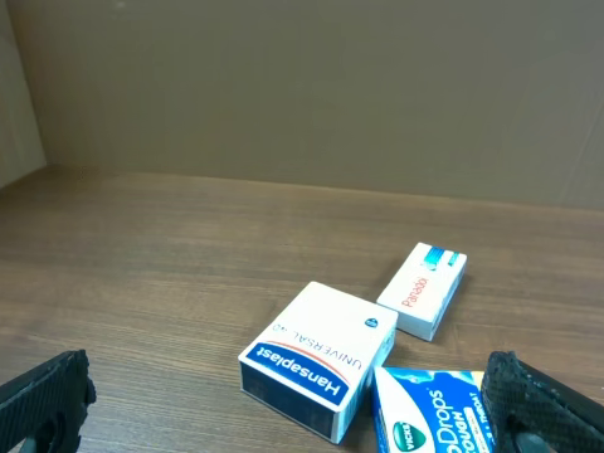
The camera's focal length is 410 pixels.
From where the picture was taken, the point at 179,281 is about 0.412 metres away.
From where the picture was taken, the point at 330,262 is about 0.450 metres away.
From where the picture was taken, the point at 278,246 is about 0.476 metres away.
From where the picture was taken, the point at 39,206 is about 0.545 metres away.
From where the picture was taken, the point at 529,136 is about 0.544 metres away.
From where the picture was taken, the point at 83,361 is about 0.092 metres away.
The 3D distance between the point at 83,361 and the point at 84,61 comes to 0.622 metres.
From the lens, the point at 84,61 is about 0.583 metres away.
